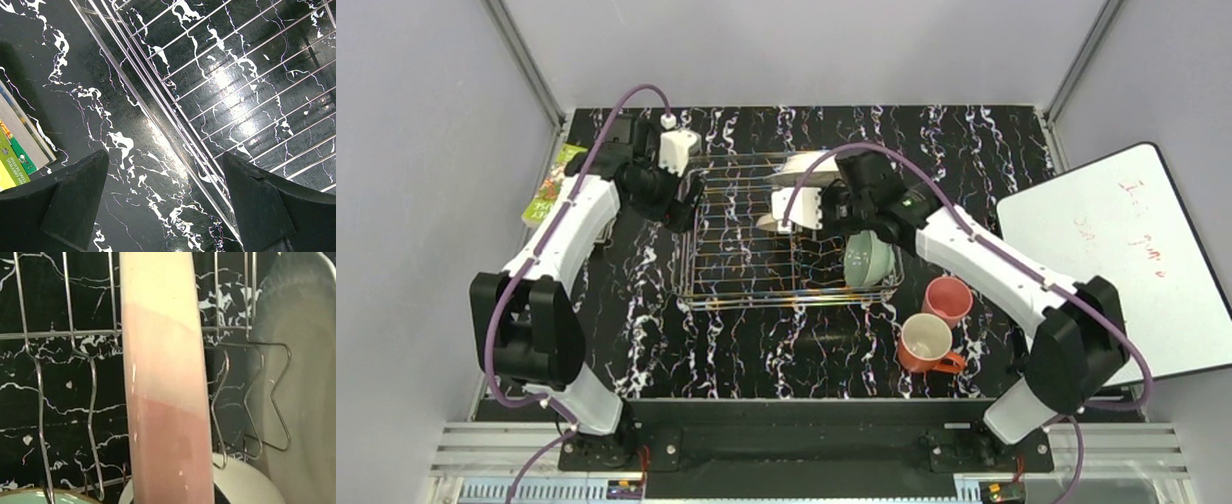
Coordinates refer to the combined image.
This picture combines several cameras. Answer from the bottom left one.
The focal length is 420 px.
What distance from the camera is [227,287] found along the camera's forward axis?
14.91 inches

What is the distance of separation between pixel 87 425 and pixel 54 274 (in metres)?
0.109

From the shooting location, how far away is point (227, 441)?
0.395 metres

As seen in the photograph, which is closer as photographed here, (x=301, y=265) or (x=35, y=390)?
(x=301, y=265)

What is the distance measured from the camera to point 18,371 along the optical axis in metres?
0.290

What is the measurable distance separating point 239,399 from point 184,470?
0.331 m

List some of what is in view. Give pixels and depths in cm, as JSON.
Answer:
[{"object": "peach-pink plate", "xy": [162, 387], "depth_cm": 7.5}, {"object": "white round plate", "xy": [310, 387], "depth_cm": 27.1}]

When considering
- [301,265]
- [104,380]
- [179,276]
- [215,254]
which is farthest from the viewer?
[215,254]

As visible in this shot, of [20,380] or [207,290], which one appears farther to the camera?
[207,290]

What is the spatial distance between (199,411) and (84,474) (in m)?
0.263

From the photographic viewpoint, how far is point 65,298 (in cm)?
30.3

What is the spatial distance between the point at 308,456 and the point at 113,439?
0.150 metres

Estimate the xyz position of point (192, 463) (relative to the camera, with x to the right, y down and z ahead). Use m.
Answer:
(0.005, 0.016, 0.074)

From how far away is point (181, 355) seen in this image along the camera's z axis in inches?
3.02

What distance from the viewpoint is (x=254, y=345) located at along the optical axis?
0.344m

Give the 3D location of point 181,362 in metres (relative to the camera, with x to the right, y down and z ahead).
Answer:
(0.002, -0.003, 0.077)

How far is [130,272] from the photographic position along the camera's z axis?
80 millimetres

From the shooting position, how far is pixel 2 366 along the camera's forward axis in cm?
28.5
